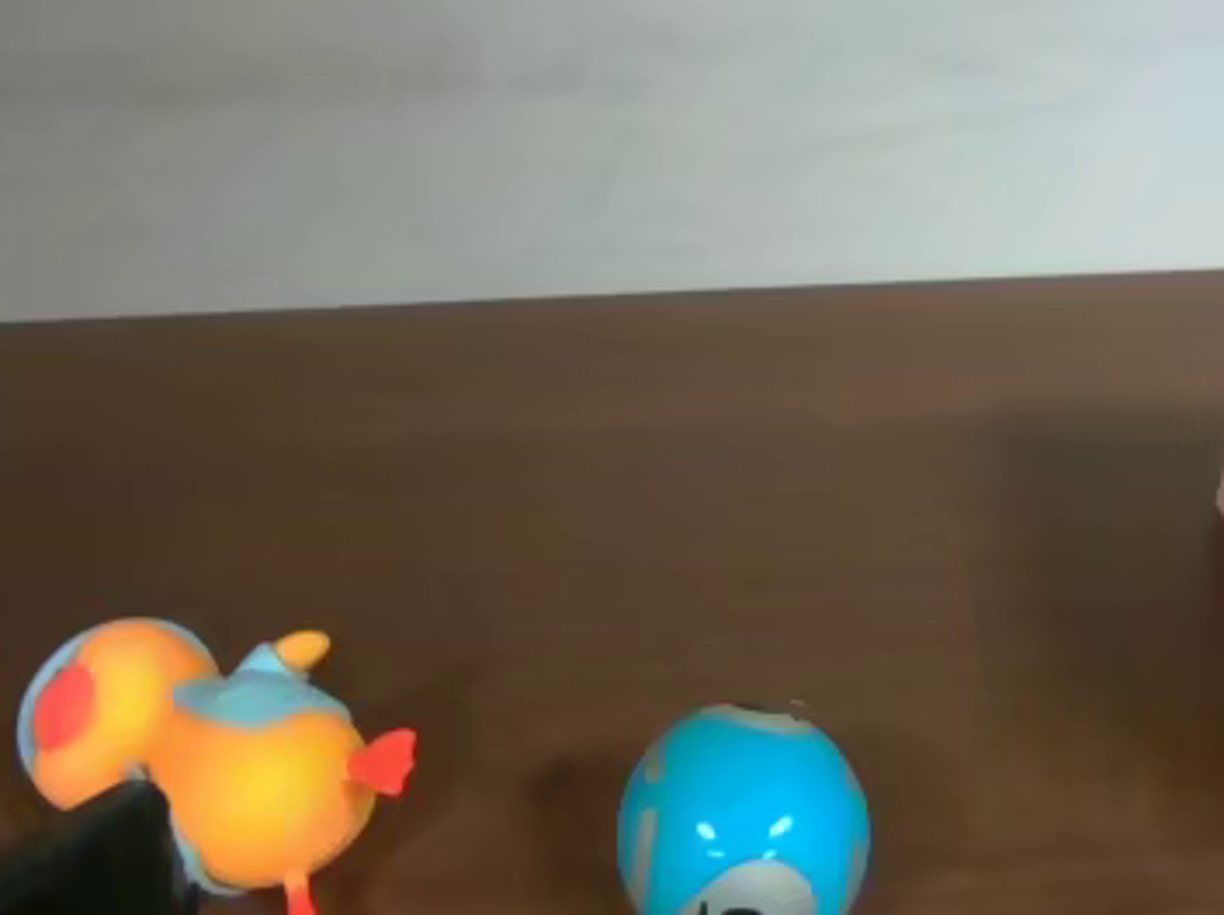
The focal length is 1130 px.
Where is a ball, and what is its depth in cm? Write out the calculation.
Position in the image: (740, 802)
Edges: (618, 837), (868, 837)
Span in the image = 868 - 618 = 250 px
Physical span: about 5.6 cm
Depth = focal length * physical span / span in the image = 1130 * 5.6 / 250 = 25.3 cm
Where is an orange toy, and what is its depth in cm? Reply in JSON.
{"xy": [247, 746], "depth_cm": 27.3}
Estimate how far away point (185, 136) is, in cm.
57.9
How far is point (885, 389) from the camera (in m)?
0.518
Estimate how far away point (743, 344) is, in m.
0.565
